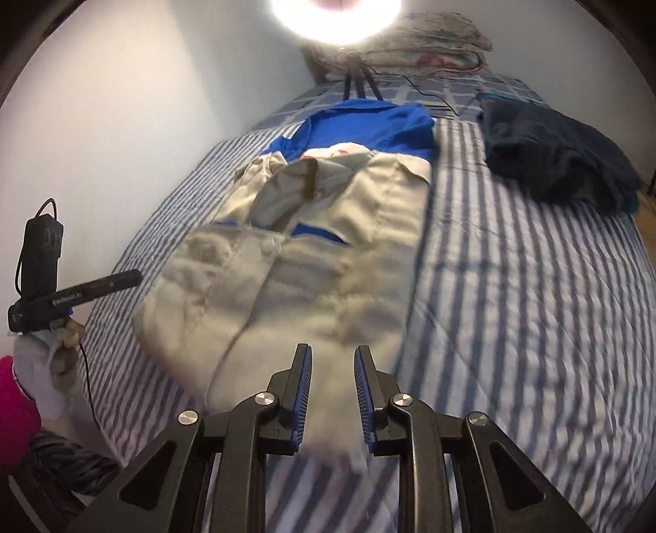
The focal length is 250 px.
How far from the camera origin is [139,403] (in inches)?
8.46

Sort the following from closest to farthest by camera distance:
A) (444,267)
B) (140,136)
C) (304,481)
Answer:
1. (304,481)
2. (444,267)
3. (140,136)

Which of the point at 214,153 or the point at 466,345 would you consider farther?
the point at 214,153

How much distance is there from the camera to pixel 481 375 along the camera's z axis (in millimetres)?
160

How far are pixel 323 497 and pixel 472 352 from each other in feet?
0.534

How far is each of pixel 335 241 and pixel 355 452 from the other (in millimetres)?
184

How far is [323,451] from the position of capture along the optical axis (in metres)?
0.147

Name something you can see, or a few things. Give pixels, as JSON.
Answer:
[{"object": "dark blue garment", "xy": [557, 160]}]

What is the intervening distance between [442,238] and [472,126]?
0.328 m

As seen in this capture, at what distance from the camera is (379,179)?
0.891 feet

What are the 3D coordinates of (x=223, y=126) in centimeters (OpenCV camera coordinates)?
(-33.5, -49.2, 63.3)

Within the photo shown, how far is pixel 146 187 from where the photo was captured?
50.1 centimetres

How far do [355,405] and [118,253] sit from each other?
651 millimetres

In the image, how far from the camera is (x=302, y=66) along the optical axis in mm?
824

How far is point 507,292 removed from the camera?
0.622 feet

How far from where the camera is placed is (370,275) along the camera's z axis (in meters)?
0.211

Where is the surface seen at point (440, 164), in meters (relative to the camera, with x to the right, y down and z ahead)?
(0.158, -0.169, 0.307)

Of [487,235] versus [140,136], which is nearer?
[487,235]
